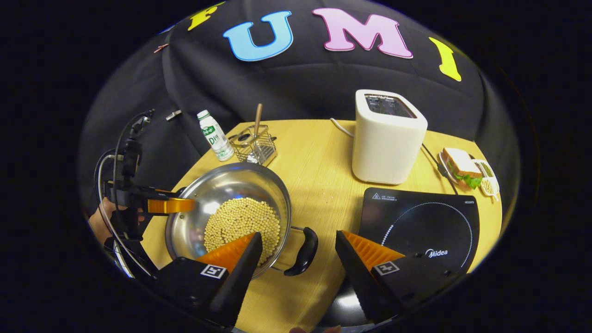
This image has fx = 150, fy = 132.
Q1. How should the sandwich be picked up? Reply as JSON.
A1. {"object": "sandwich", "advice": "Grip it gently from the sides and keep it level so the bread isn't crushed and the filling stays in."}

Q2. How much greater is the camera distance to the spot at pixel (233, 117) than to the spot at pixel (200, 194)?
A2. 433 millimetres

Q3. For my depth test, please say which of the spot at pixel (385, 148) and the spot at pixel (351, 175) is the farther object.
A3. the spot at pixel (351, 175)

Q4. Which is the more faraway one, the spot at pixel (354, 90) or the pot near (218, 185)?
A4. the spot at pixel (354, 90)

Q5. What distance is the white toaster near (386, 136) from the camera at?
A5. 200 millimetres

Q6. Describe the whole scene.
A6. A wooden table holds several kitchen items in front of a dark cloth backdrop with colorful letters on it. On the table are a metal pan of small pale beads or beans, a tall white appliance, a black cooktop, a bottle, a wire basket and a sandwich. Orange and black gripper jaws reach in from the bottom.

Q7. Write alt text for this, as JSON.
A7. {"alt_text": "Fisheye view of gripper jaws over a wooden table with a metal pan, a white appliance, a black cooktop and a sandwich."}

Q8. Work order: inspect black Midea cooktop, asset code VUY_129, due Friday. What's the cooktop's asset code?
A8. The cooktop's asset code is VUY_129.

